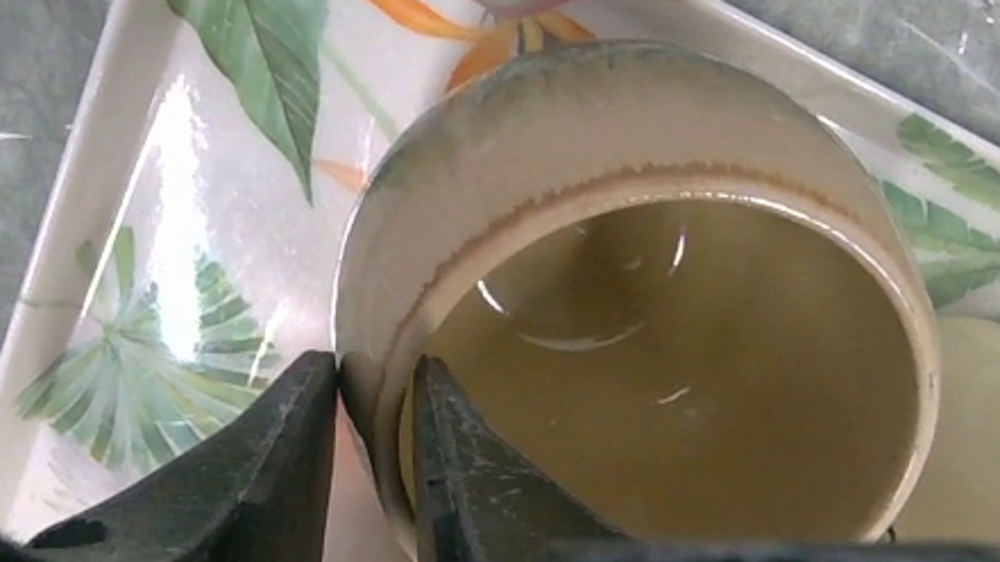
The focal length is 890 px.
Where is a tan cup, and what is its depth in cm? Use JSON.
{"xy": [744, 390], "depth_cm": 18.3}
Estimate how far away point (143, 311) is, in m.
0.226
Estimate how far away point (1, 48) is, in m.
0.204
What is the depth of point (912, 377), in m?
0.139
